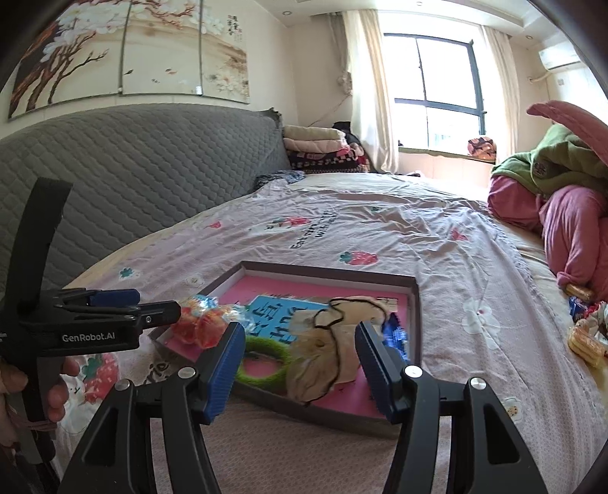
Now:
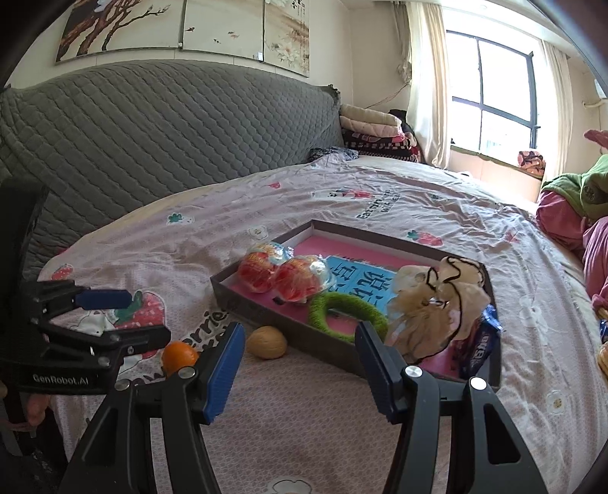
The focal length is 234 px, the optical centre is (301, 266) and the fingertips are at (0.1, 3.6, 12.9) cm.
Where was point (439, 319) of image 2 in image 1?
[326, 361]
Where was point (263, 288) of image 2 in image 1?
[191, 339]
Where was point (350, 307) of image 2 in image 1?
[264, 349]
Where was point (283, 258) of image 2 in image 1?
[206, 310]
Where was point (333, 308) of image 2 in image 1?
[253, 351]
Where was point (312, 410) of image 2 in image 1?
[233, 445]
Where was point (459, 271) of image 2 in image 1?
[343, 313]
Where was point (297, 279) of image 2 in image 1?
[211, 328]
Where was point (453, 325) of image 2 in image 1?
[333, 370]
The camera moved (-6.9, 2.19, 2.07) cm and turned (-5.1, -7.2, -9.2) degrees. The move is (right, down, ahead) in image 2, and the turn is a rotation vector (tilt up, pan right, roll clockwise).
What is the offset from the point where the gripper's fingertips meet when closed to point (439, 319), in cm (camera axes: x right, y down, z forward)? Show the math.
Match in image 1: (326, 361)
Lens distortion: too large to triangulate
Depth by eye: about 12.9 cm
Right of the camera: about 8.8 cm
Down from the camera: about 3.4 cm
Offset = (right, down, depth) - fingertips = (8.8, 3.4, 12.9) - (0.1, 3.6, 12.9) = (8.7, -0.2, 0.0) cm
Between the fingers? no
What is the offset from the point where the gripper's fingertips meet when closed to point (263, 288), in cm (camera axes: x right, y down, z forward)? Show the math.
Match in image 1: (191, 339)
Lens distortion: too large to triangulate
Depth by eye: about 25.4 cm
Right of the camera: about -4.3 cm
Down from the camera: about 2.5 cm
Offset = (right, down, depth) - fingertips = (-4.3, 2.5, 25.4) - (0.1, 3.6, 12.9) = (-4.4, -1.1, 12.5) cm
Between the fingers? no
